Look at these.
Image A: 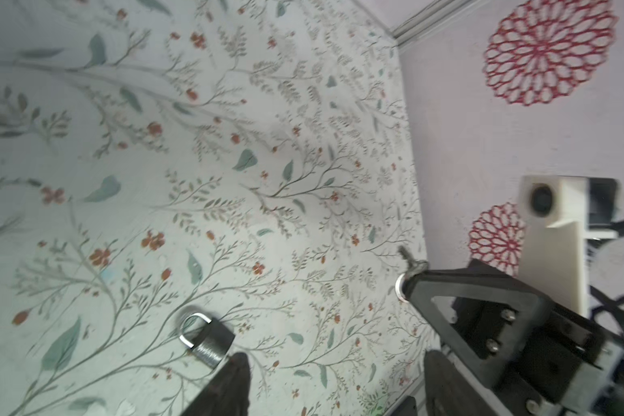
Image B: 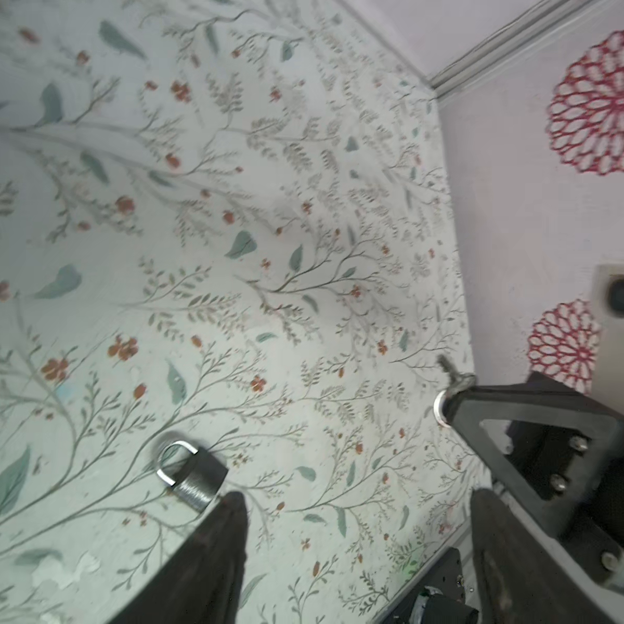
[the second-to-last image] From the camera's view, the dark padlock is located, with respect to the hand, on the left.
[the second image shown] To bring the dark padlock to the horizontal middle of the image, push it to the right.
